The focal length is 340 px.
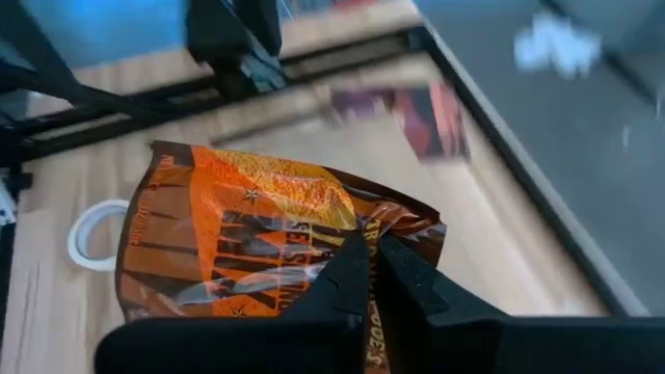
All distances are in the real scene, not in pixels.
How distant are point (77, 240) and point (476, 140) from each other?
616 millimetres

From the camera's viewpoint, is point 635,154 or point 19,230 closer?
point 19,230

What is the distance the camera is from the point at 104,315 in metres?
0.428

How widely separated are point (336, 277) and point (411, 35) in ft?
2.188

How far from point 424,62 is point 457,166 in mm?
229

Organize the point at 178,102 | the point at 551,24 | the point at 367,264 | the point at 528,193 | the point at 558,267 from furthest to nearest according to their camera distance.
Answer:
the point at 551,24
the point at 178,102
the point at 528,193
the point at 558,267
the point at 367,264

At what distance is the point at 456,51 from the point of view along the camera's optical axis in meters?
1.811

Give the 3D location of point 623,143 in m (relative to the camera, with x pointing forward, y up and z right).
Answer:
(1.517, 0.202, 1.297)

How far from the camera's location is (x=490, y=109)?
567mm

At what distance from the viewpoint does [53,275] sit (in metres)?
0.452

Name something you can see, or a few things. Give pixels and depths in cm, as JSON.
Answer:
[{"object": "packet", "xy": [260, 239], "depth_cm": 12.2}]

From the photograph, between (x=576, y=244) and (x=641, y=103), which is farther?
(x=641, y=103)

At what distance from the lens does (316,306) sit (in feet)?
0.197

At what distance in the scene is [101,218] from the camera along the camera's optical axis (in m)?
0.494

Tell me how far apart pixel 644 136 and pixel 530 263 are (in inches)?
63.24

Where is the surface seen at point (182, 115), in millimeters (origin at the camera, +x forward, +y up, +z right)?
(578, 125, -270)

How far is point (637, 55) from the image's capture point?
1.780 metres

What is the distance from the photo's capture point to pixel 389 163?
1.179 feet
